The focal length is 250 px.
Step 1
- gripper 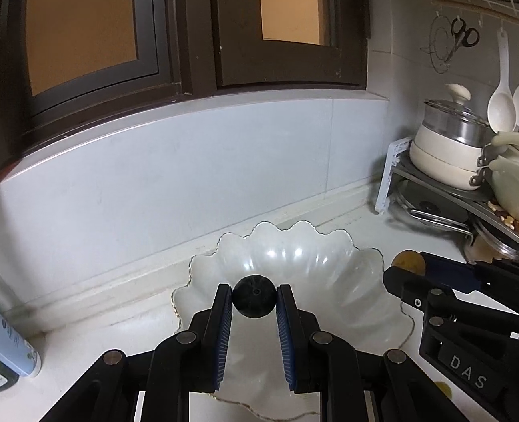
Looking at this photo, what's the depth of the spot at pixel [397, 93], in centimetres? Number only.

45.4

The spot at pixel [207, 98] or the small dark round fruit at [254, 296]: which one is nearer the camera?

small dark round fruit at [254, 296]

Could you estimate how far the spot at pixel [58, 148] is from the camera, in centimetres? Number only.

21.6

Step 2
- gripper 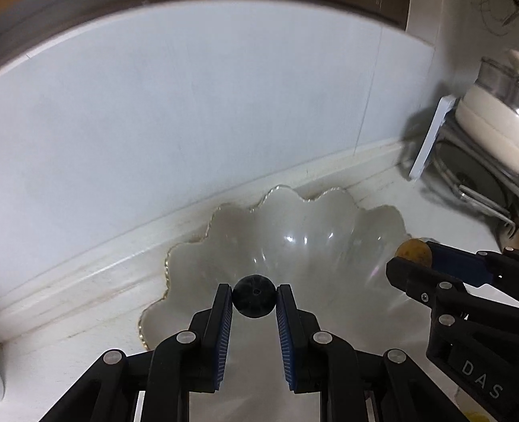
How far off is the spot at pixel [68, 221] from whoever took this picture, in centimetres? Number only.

16.8

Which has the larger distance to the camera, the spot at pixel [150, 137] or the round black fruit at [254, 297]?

spot at pixel [150, 137]

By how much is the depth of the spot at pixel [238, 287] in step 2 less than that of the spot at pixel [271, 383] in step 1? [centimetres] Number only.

10.8

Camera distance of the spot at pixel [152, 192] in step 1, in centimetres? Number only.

29.7

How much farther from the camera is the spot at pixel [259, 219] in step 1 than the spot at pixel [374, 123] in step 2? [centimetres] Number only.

9.5

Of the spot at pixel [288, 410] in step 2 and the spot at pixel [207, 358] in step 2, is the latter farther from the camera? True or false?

False

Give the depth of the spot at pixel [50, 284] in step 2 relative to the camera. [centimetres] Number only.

18.2

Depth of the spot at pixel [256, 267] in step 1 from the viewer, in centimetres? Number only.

36.1

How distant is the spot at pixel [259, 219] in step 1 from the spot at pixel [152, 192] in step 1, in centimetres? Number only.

19.0

